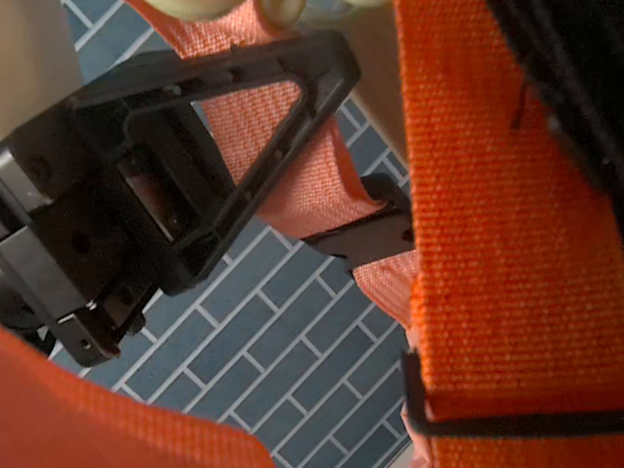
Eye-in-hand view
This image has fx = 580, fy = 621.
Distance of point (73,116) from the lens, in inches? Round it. 7 in
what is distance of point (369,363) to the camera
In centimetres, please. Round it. 76 cm
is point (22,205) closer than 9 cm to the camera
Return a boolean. False
